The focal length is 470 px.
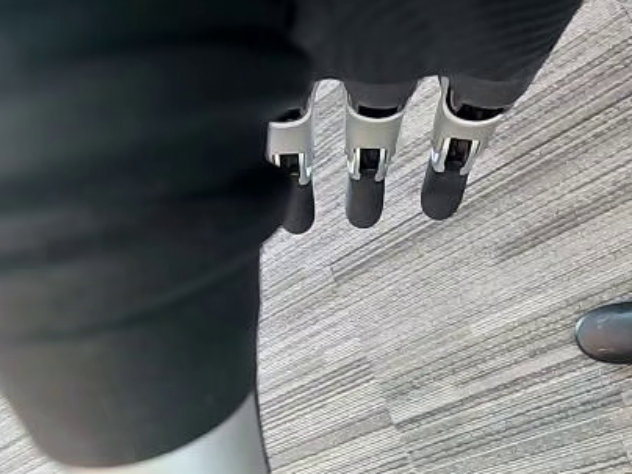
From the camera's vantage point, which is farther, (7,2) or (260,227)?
(260,227)

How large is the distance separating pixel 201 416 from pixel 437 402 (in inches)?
23.21

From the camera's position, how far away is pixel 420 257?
2.005 feet

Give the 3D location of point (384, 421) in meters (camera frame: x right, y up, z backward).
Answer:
(0.093, -0.251, -0.624)

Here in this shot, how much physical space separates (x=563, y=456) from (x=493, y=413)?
0.087 meters

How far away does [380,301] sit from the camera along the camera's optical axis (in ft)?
2.078

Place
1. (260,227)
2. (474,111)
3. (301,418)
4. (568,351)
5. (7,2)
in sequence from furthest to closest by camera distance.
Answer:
1. (301,418)
2. (568,351)
3. (474,111)
4. (260,227)
5. (7,2)

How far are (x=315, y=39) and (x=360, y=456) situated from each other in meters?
0.660

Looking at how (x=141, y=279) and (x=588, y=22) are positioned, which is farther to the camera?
(x=588, y=22)

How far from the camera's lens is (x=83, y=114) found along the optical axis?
0.142 ft

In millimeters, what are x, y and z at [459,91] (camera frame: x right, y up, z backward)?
(38, 39, -127)

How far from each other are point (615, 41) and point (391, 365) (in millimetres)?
461

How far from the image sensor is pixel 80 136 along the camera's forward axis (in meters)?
0.044

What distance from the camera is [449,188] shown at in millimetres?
179

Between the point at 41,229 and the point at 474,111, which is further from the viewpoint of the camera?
the point at 474,111

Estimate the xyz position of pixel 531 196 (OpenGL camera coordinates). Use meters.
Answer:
(0.255, 0.048, -0.551)

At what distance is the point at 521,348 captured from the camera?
55.0 cm

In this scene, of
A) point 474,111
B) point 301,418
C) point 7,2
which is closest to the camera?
point 7,2

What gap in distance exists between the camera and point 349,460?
643mm

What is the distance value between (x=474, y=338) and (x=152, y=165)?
585 millimetres

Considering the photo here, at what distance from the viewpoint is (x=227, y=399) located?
65 mm

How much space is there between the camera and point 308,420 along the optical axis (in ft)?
2.221

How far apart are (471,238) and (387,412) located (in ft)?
0.847
